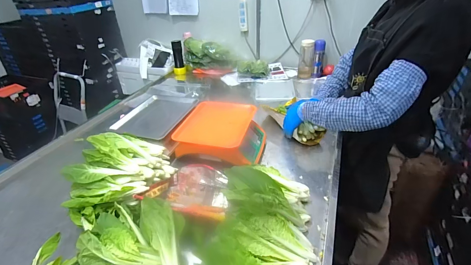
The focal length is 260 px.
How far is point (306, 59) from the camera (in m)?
1.468
